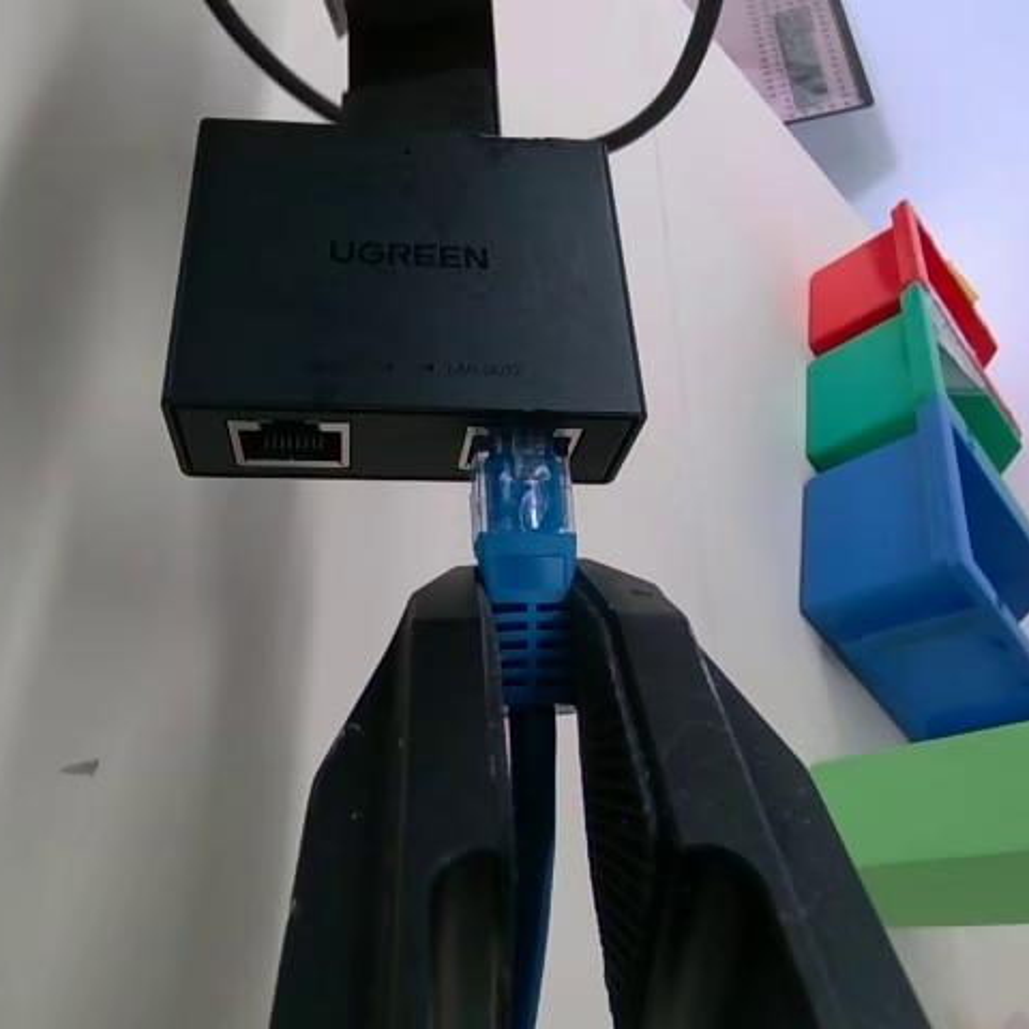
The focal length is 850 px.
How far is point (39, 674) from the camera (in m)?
0.17
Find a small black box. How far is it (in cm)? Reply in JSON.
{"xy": [391, 299], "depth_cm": 11.1}
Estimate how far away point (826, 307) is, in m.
0.57
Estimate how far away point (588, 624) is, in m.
0.08
